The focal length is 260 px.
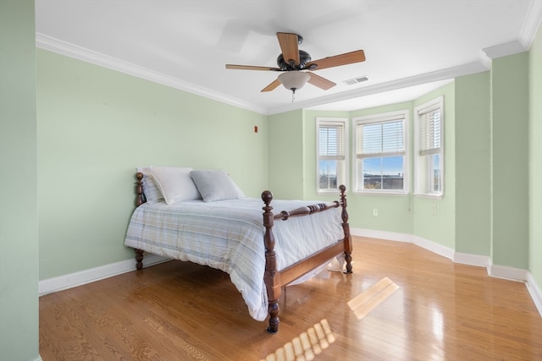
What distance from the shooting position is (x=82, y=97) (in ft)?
8.86

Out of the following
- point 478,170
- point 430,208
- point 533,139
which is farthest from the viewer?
point 430,208

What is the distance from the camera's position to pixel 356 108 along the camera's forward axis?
471 cm

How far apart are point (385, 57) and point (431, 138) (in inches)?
66.2

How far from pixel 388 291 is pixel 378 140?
2.92m

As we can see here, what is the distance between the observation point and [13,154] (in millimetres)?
1261

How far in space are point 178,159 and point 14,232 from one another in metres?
2.37

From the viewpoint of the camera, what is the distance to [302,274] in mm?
2221

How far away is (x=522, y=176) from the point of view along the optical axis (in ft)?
8.62

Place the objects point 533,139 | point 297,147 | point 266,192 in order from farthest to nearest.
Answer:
point 297,147, point 533,139, point 266,192

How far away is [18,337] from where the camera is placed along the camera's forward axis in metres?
1.26

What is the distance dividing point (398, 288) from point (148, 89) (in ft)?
11.9

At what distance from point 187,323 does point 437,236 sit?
3.52m

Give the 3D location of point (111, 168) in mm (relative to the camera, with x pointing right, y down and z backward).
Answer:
(-1795, -133, -2916)

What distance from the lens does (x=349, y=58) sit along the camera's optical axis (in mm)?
2188

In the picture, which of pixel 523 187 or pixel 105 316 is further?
pixel 523 187

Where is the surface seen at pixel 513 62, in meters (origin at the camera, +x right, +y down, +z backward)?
(2.52, -1.23, -2.69)

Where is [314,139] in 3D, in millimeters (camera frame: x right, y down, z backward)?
(814, -759, -4844)

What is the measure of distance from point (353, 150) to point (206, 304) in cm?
373

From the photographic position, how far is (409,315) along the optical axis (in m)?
2.00

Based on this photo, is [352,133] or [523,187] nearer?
[523,187]

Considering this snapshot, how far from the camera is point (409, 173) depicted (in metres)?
4.29

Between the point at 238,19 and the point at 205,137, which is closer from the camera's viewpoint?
the point at 238,19
